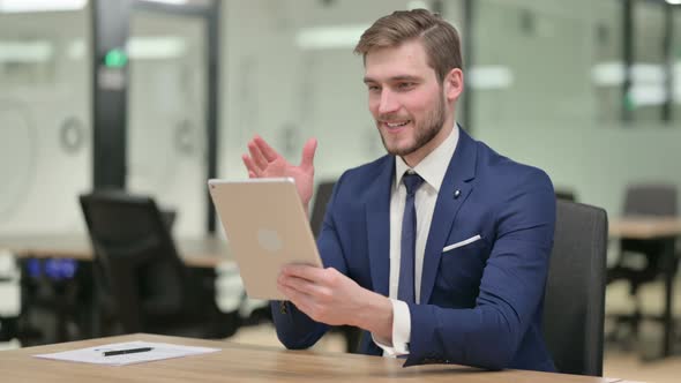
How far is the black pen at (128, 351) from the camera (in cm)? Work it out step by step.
Opposite edges: (103, 354), (153, 349)
Actual size across the view ≈ 9.6 cm
Size in the image = √((153 − 103)² + (354 − 349)²) = 50 px
Focal length ≈ 1130 px
Distance from the camera = focal length × actual size / size in the image = 1130 × 9.6 / 50 = 217.0 cm
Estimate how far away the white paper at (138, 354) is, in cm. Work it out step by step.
Opposite edges: (36, 357), (219, 350)
Actual size across the view ≈ 35.3 cm
Size in the image = √((219 − 36)² + (357 − 350)²) = 183 px
Distance from the camera = focal length × actual size / size in the image = 1130 × 35.3 / 183 = 218.0 cm
